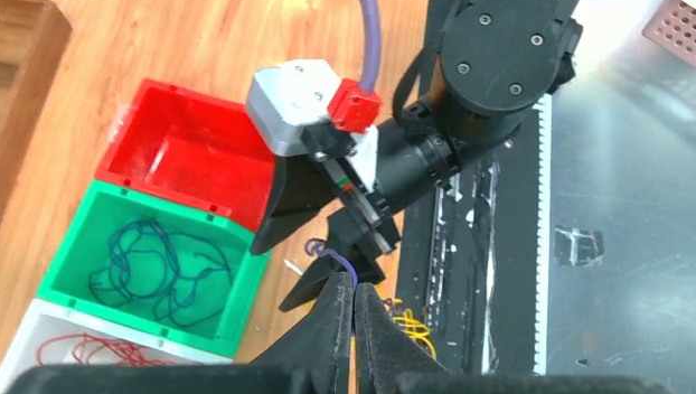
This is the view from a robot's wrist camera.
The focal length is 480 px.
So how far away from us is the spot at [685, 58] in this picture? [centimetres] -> 63.3
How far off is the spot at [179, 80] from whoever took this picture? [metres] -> 0.604
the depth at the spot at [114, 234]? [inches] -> 20.2
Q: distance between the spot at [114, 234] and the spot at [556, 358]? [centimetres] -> 48.8
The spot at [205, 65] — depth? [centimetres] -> 61.3
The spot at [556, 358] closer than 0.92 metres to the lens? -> yes
